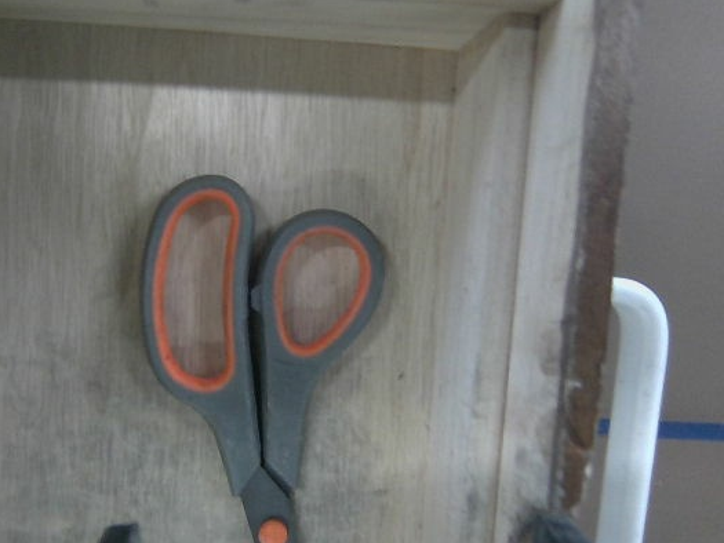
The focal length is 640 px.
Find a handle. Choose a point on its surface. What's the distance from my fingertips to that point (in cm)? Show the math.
Where the fingertips would meet: pixel (333, 535), depth: about 16.0 cm
Handle: pixel (222, 396), depth: about 20.5 cm
Forward = object depth - fingertip depth = 20.5 - 16.0 = 4.5 cm
Right of the fingertips: about -3.2 cm
Down from the fingertips: about -2.9 cm
Total distance = sqrt(forward^2 + right^2 + down^2) = sqrt(4.5^2 + (-3.2)^2 + (-2.9)^2) = 6.2 cm
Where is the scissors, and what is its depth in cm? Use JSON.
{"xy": [272, 364], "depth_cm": 20.5}
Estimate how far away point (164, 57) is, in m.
0.20
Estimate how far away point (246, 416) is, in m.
0.21
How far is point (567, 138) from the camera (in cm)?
15.8
